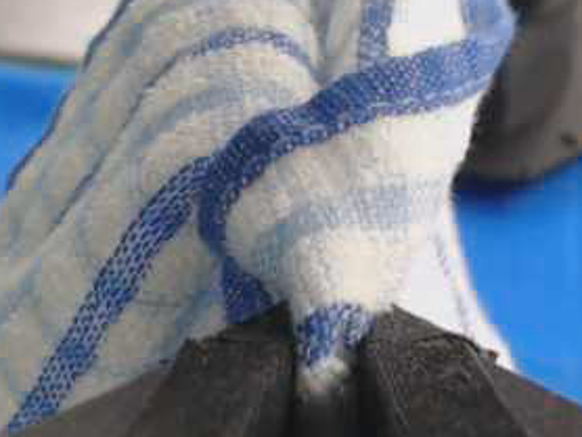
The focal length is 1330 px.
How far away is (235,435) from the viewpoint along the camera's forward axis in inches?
4.08

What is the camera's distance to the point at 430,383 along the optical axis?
0.111m

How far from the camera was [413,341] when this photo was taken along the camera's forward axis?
0.125 metres

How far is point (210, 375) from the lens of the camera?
0.116 metres

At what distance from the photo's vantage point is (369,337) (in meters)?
0.129

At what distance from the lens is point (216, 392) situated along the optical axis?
112 millimetres
